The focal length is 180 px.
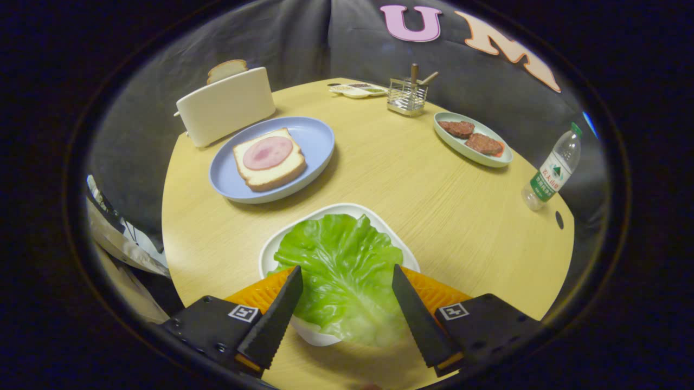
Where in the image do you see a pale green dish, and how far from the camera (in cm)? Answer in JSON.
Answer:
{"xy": [471, 154], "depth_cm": 26.1}

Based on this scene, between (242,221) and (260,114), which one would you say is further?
(260,114)

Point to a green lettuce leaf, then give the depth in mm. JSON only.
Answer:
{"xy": [341, 271], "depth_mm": 144}

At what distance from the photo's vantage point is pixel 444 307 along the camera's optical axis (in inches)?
2.65

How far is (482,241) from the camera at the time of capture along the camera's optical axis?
18.9cm

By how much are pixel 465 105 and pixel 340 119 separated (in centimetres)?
45.4

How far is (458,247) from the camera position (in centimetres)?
18.8

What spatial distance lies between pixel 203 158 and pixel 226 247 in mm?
276

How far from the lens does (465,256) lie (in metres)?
0.180

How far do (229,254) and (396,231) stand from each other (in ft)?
0.682

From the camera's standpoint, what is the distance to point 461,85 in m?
0.380

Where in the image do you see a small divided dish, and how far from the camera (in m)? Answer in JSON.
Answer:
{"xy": [358, 90], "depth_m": 0.465}

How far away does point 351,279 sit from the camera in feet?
0.461

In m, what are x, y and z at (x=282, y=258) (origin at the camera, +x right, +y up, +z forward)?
(-0.066, -0.062, 0.155)

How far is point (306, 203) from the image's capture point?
223 mm

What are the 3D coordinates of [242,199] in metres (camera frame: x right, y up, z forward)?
(-0.130, 0.003, 0.184)

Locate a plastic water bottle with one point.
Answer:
(551,170)

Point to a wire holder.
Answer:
(407, 96)

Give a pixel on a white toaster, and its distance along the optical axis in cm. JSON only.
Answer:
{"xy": [226, 105], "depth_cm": 25.4}

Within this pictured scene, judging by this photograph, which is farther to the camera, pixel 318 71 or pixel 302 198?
pixel 318 71

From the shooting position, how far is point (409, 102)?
0.337 m

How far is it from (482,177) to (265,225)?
0.359 metres

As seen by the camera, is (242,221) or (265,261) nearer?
(265,261)
